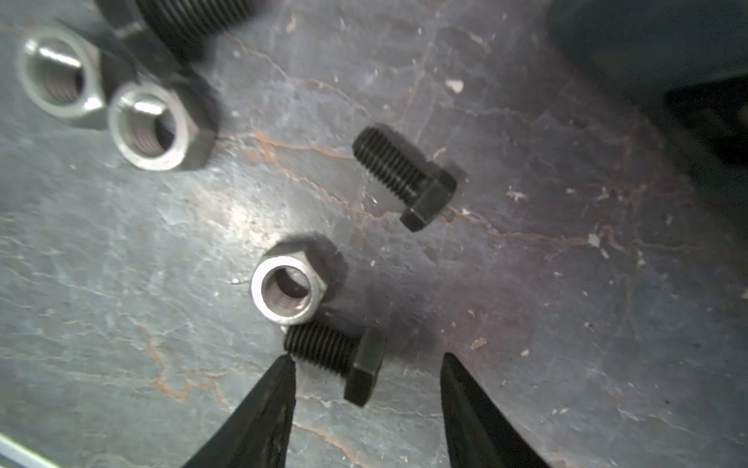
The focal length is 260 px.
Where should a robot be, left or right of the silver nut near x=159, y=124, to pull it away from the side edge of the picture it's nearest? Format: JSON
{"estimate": "right"}
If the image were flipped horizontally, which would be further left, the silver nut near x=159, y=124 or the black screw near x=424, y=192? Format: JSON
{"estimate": "the black screw"}
